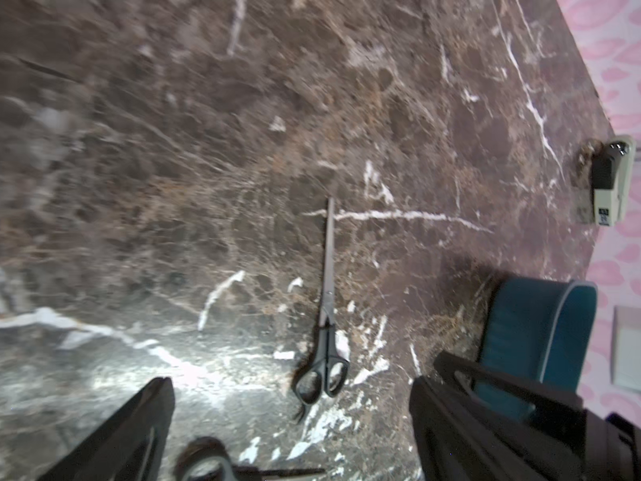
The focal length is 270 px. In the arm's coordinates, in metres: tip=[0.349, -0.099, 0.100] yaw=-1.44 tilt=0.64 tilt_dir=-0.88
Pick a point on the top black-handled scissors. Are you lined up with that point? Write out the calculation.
Top black-handled scissors: pixel (324, 374)
Spot straight below the gripper: (216, 307)
Offset right in the image ≈ 0.085 m
Offset up in the image ≈ -0.071 m
Image right, in the arm's axes = (cos(yaw), sin(yaw)) = (cos(-1.44), sin(-1.44)) = (0.130, -0.991)
Image up, in the arm's axes = (-sin(yaw), cos(yaw)) = (0.991, 0.130)
Move = offset right * image right + offset up * image up = 0.085 * (0.130, -0.991) + (-0.071) * (0.991, 0.130) = (-0.059, -0.093) m
Target = tip + move = (0.349, -0.099) + (-0.059, -0.093) = (0.290, -0.192) m
Distance to move = sqrt((-0.059)^2 + (-0.093)^2) = 0.110 m
Lined up (within 0.02 m)? 0.110 >= 0.02, so no
